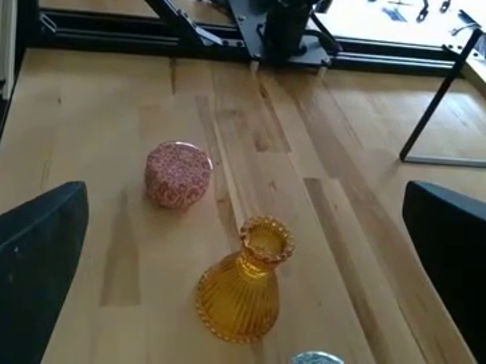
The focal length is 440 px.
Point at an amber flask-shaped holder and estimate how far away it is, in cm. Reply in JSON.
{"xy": [236, 288], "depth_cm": 32.3}
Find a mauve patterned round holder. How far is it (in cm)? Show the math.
Location: (176, 161)
Edge pixels: (145, 171), (209, 179)
Apparent size = √((209 - 145)² + (179 - 171)²) = 64 px
True size ≈ 6.0 cm
Depth = focal length × true size / apparent size = 440 × 6.0 / 64 = 41.2 cm
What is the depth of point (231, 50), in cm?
62.5
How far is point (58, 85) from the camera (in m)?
0.524
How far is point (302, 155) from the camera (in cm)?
51.3
